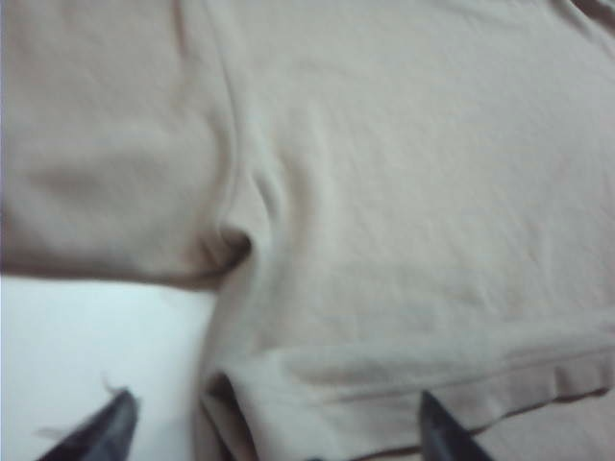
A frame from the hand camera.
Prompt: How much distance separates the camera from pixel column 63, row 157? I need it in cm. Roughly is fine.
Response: 17

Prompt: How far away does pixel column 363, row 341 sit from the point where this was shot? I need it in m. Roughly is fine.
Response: 0.19

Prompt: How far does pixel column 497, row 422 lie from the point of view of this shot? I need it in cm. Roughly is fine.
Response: 19

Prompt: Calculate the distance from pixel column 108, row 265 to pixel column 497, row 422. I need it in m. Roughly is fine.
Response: 0.17

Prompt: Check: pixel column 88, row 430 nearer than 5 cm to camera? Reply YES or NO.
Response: NO

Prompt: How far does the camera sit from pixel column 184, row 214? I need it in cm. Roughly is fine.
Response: 18

